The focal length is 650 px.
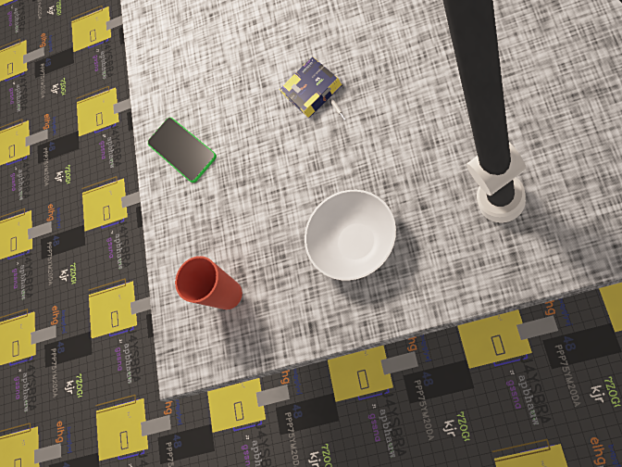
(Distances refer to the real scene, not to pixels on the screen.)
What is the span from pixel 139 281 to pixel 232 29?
2.981ft

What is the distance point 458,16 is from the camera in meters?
0.550

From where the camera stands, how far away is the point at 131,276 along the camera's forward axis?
194.6 cm

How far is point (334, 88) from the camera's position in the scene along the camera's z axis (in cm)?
115.9

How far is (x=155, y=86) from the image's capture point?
1309mm

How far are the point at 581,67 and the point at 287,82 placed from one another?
500 mm

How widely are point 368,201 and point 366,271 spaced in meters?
0.117

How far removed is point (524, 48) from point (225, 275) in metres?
0.620

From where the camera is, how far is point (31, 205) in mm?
2155

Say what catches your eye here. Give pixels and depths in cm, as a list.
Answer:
- box (310, 87): 115.8 cm
- phone (181, 149): 123.1 cm
- cup (202, 283): 108.4 cm
- bowl (350, 234): 107.2 cm

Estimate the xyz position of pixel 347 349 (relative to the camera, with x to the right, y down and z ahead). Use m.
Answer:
(0.057, 0.182, 1.019)

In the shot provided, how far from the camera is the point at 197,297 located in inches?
41.74

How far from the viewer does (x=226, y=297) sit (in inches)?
41.39

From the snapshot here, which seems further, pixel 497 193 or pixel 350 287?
pixel 350 287

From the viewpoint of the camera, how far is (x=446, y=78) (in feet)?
3.628

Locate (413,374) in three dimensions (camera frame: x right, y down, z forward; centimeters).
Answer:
(25.1, 34.7, 159.1)
